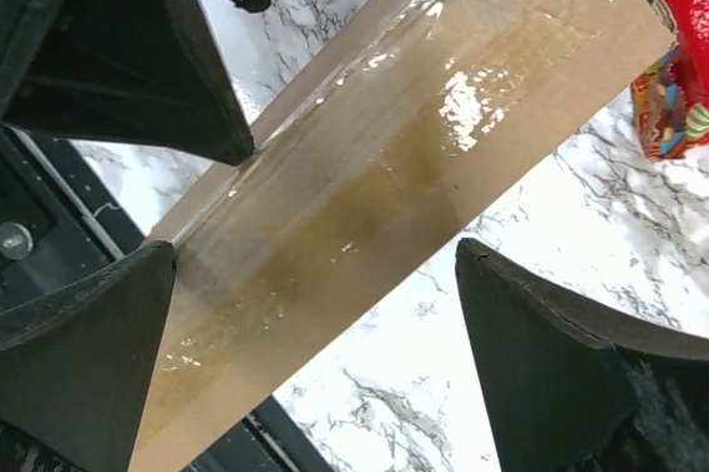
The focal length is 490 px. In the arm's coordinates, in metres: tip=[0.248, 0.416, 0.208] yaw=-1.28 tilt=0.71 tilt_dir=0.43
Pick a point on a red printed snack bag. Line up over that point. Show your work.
Red printed snack bag: at (680, 96)
Where the gripper would land: (313, 250)
Offset right in the image ≈ 0.184 m
Offset up in the image ≈ 0.045 m
Image right, in the arm's axes = (cos(yaw), sin(yaw)) = (cos(-1.28), sin(-1.28)) = (0.287, -0.958)
Image up, in the arm's axes = (-sin(yaw), cos(yaw)) = (0.958, 0.287)
Move = offset right · image right + offset up · image up = 0.184 · (0.287, -0.958) + 0.045 · (0.958, 0.287) = (0.096, -0.163) m
New position = tip + move = (0.248, 0.416) + (0.096, -0.163) = (0.344, 0.253) m
Length of the move = √(0.096² + (-0.163)²) = 0.189 m
Already lined up (within 0.02 m)? 0.189 ≥ 0.02, so no
